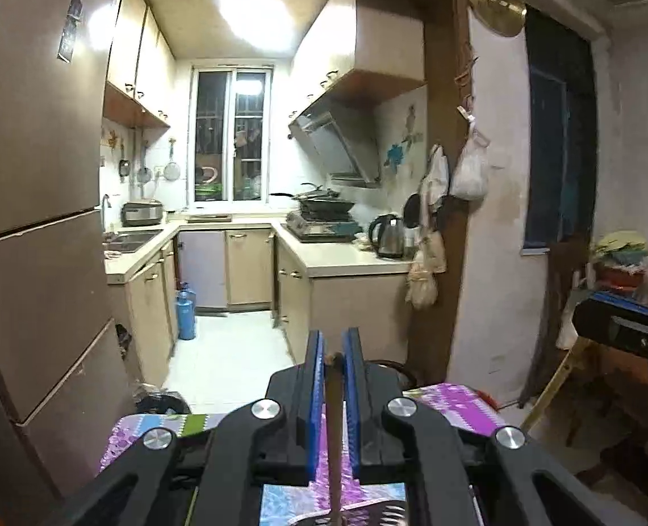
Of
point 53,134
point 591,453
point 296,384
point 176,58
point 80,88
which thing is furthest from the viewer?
point 176,58

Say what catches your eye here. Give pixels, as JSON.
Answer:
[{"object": "chopstick", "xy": [334, 450]}]

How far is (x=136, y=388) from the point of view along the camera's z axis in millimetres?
1382

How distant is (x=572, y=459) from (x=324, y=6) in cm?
295.6

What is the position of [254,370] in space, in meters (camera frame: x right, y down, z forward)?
(-0.443, 0.677, 2.105)

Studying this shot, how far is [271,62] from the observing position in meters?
2.95

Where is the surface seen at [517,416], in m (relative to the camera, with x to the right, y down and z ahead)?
(1.072, 0.862, 1.593)

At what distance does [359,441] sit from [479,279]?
148.2 cm

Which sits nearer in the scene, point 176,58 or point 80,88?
point 80,88

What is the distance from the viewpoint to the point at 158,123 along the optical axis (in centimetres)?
257.3

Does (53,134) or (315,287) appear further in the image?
(315,287)

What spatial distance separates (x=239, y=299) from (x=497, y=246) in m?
2.20

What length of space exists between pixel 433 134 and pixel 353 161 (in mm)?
718

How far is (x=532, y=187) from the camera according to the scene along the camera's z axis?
1.44 metres

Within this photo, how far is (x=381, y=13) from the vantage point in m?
1.30

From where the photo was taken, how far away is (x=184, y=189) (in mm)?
3037

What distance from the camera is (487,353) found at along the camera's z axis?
152.7 centimetres

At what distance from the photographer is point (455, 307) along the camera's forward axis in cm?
140.3
